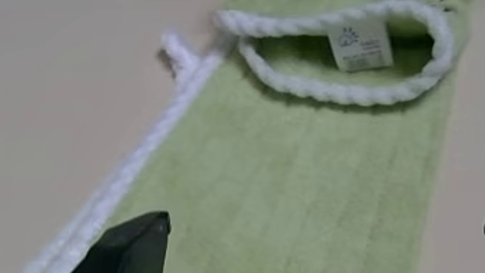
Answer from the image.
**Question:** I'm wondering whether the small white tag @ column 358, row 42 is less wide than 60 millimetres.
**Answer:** Yes.

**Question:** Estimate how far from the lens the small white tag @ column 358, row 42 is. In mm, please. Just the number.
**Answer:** 267

